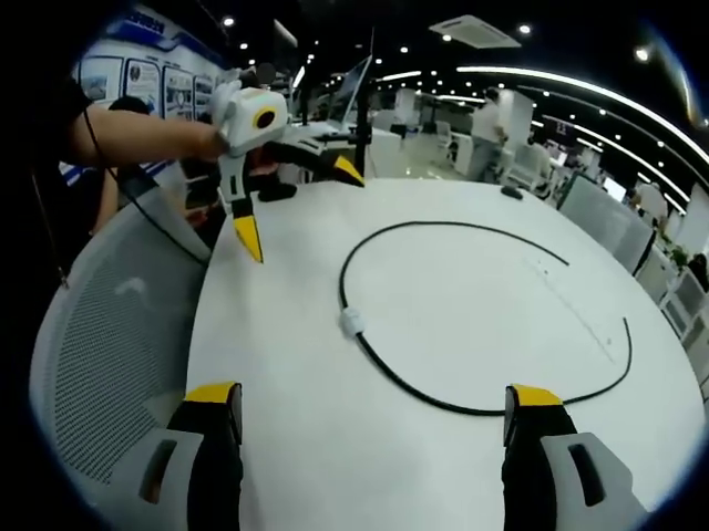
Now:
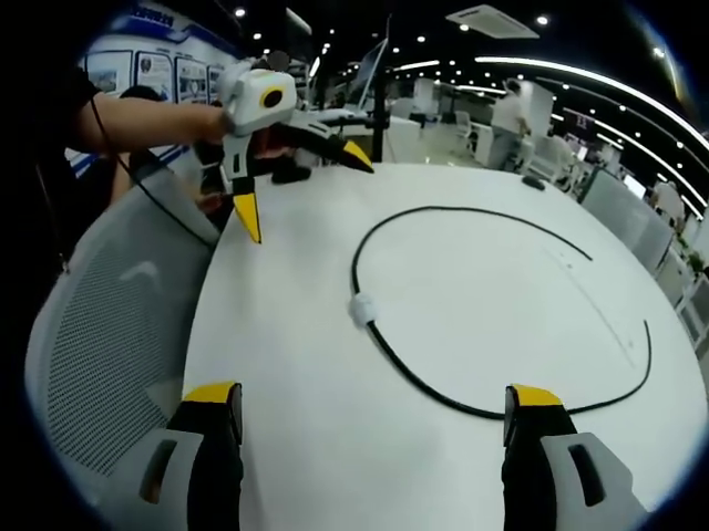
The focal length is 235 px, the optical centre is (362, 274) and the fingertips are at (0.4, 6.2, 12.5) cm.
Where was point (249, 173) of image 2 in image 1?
[246, 194]
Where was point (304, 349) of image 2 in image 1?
[298, 360]
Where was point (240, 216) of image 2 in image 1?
[241, 237]
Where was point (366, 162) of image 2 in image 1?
[357, 177]
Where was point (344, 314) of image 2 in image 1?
[334, 326]
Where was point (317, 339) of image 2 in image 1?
[310, 350]
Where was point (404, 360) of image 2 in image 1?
[391, 367]
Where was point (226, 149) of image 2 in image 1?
[222, 171]
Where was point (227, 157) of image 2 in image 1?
[224, 179]
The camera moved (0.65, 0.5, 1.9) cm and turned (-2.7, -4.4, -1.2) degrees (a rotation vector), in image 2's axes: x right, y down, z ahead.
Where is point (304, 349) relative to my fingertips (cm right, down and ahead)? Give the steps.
Same point in image 1: (298, 360)
Lens distortion: too large to triangulate
Depth by eye ≈ 20.6 cm
Right of the camera ≈ -5.4 cm
Down from the camera ≈ 7.0 cm
Offset = (right, down, depth) - fingertips = (-5.4, 7.0, 20.6) - (0.4, 6.2, 12.5) = (-5.8, 0.8, 8.1) cm
Between the fingers? no
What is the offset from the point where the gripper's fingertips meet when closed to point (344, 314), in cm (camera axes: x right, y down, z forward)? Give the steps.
Same point in image 1: (334, 326)
Lens distortion: small
Corrected for the turn = (334, 326) rotated by (2.7, 4.4, 1.2) degrees = (351, 314)
Shift in x = 351 - 344 = 7 px, too small to triangulate
Depth by eye ≈ 23.8 cm
Right of the camera ≈ -1.8 cm
Down from the camera ≈ 4.2 cm
Offset = (right, down, depth) - fingertips = (-1.8, 4.2, 23.8) - (0.4, 6.2, 12.5) = (-2.2, -2.0, 11.3) cm
Between the fingers? no
